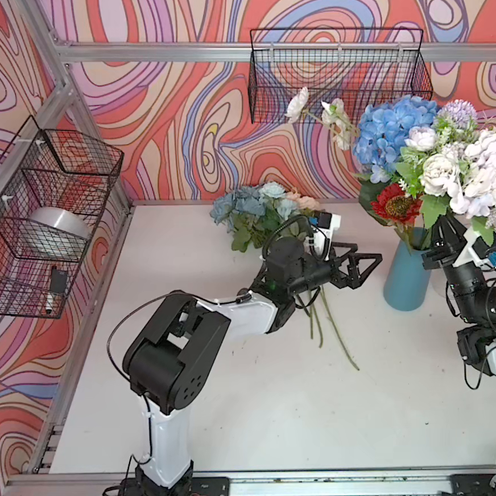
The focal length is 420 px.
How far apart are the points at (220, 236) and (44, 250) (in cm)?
43.1
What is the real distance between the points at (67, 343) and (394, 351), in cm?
75.7
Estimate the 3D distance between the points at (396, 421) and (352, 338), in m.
0.196
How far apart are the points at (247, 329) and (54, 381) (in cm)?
57.0
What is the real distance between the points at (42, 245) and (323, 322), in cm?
59.1
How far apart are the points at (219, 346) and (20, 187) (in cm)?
52.8
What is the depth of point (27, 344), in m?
0.838
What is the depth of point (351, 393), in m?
0.880
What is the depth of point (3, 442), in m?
0.759
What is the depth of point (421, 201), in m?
0.622
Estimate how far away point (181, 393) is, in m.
0.503
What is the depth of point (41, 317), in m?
0.699
